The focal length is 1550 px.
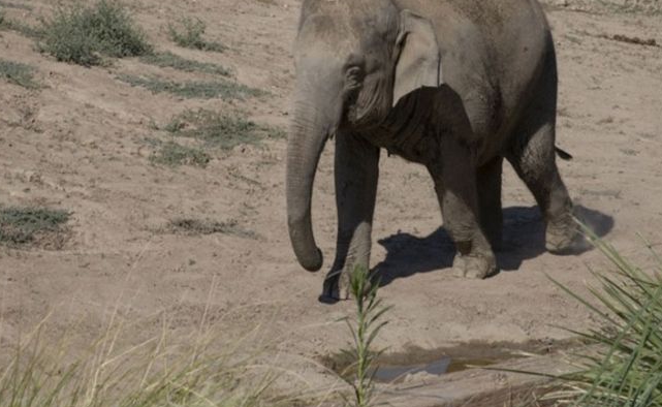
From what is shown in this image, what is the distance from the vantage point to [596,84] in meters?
14.9

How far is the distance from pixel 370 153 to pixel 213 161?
2322 mm

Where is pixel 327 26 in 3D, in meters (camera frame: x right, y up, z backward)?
(-0.02, 0.91, -7.98)

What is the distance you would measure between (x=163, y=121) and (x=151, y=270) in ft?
9.50

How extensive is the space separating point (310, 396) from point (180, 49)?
844cm

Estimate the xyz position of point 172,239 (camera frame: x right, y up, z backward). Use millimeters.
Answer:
(-938, -211, -9188)

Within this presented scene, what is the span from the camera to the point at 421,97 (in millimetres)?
8619

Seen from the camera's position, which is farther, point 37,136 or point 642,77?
point 642,77

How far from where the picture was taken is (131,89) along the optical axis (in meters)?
11.9

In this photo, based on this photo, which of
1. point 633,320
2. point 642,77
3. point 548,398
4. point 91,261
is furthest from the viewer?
point 642,77

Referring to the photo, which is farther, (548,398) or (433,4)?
(433,4)

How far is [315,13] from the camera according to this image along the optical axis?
802cm

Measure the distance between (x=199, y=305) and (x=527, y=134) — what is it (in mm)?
2533

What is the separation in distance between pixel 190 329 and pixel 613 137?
20.6 feet

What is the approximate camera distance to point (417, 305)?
28.2ft

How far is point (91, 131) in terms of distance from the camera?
10.8 metres

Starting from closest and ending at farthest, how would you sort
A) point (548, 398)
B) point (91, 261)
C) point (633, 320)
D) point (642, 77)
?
point (633, 320) < point (548, 398) < point (91, 261) < point (642, 77)

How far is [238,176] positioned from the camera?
10.6 meters

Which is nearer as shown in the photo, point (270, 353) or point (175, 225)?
point (270, 353)

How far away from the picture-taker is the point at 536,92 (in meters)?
9.55

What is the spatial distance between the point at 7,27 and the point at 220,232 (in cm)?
397

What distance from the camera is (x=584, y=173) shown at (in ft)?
39.1

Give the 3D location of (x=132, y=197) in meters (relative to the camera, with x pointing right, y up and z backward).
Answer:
(-1.25, 0.04, -9.74)
